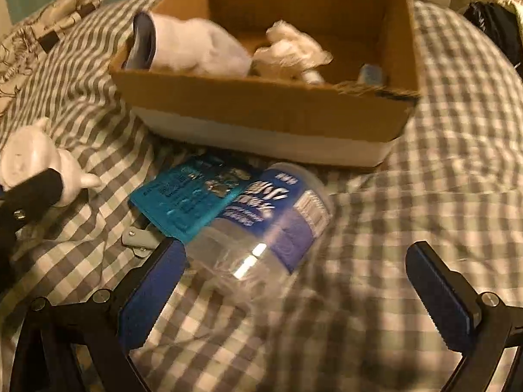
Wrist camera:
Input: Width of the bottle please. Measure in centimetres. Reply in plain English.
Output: About 5.3 cm.
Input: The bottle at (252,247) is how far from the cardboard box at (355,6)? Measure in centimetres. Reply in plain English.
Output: Approximately 26.6 cm.
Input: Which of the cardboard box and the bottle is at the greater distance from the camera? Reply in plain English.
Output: The cardboard box is more distant.
